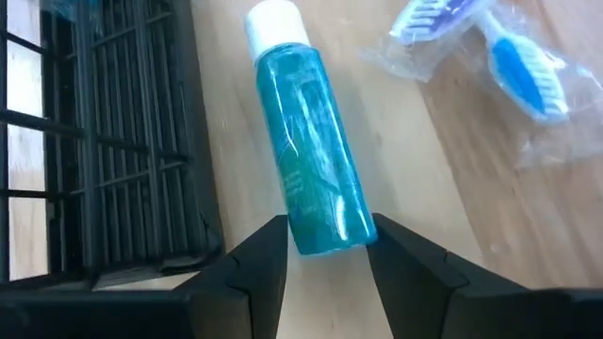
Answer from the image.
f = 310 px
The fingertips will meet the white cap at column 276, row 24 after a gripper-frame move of 1.9cm to the left, 6.7cm up and 1.4cm forward.
